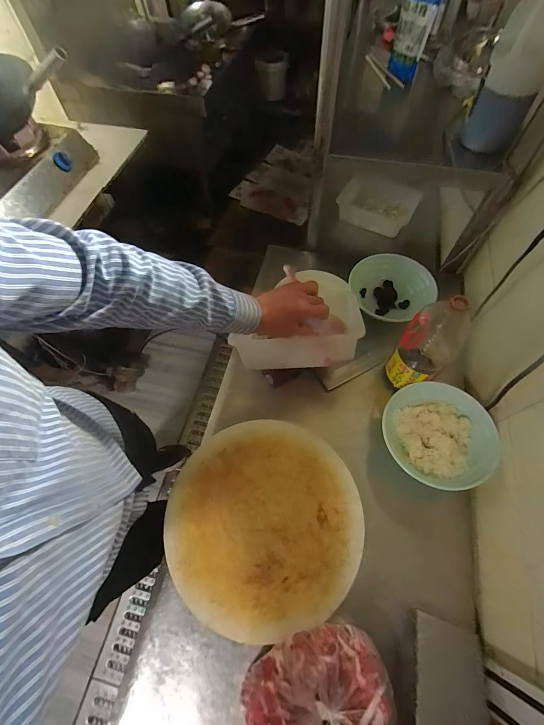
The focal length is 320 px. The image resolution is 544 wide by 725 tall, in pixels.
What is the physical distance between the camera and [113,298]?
381mm

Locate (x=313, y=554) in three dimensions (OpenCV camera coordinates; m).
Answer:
(0.077, 0.359, 0.596)

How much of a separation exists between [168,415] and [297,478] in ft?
3.516

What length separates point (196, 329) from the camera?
1.714 m

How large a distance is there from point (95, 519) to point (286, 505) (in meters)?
0.373

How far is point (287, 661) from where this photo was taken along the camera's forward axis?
0.491 meters

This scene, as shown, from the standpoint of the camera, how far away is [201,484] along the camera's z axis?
2.186 feet

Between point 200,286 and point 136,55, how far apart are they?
1799 mm

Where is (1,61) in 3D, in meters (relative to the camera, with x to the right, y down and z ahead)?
(-0.887, -0.989, 1.051)

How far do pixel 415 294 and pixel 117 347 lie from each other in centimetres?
142.8

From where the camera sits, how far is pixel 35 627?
25.1 centimetres

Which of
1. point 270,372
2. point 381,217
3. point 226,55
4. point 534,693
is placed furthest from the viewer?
point 226,55

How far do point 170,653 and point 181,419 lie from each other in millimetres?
1059

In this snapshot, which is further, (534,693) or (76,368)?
(76,368)

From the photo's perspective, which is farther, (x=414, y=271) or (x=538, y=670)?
(x=414, y=271)

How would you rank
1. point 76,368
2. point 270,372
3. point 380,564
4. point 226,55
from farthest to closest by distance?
point 226,55, point 76,368, point 270,372, point 380,564

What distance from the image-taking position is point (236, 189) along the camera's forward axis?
232.8 centimetres

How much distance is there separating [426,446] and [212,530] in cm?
46.9

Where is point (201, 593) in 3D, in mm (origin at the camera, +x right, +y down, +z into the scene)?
(-125, 412, 570)

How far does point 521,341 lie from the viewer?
2.244 ft

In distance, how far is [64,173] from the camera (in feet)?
3.920

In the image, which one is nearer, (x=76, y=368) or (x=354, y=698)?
(x=354, y=698)

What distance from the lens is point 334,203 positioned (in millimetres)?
1280
